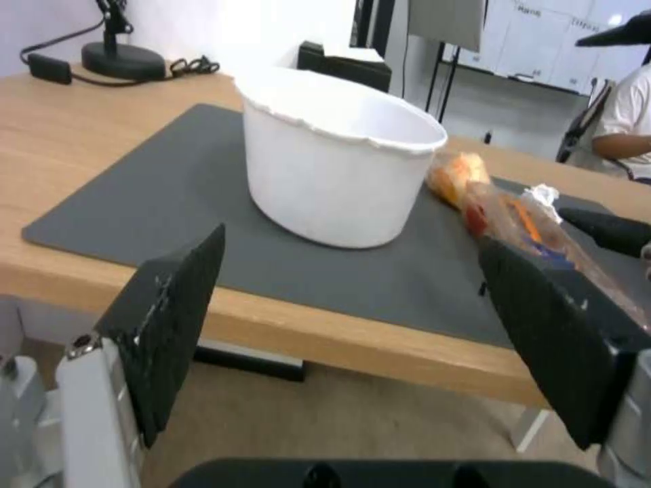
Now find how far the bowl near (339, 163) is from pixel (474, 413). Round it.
I get 1.29 meters.
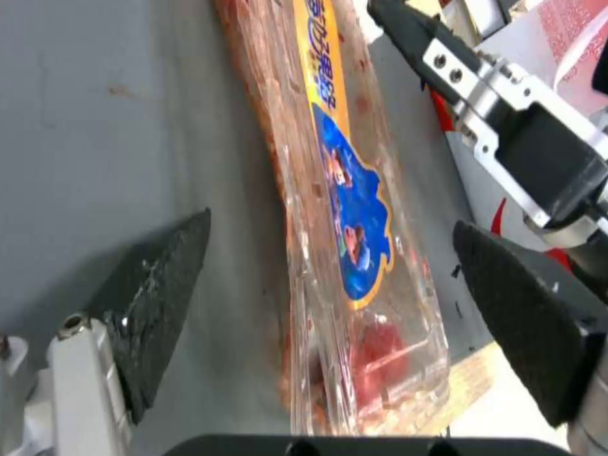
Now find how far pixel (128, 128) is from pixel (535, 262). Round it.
I get 0.14 meters.
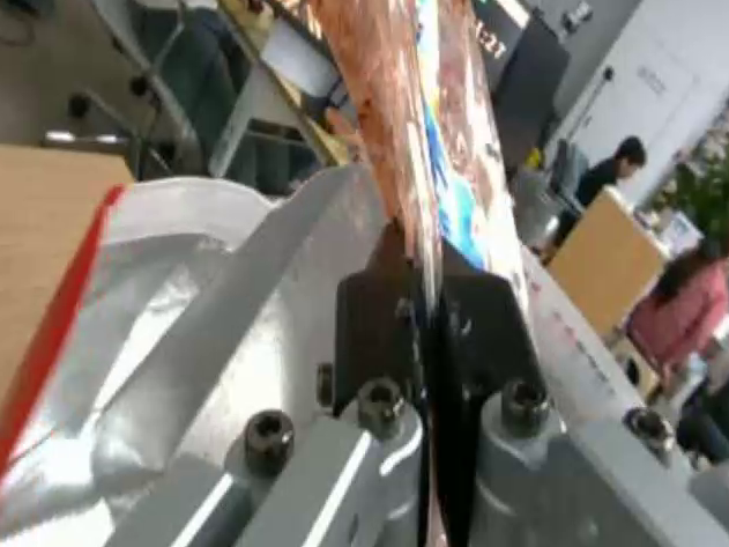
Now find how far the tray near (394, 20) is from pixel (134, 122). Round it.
I get 2.49 meters.
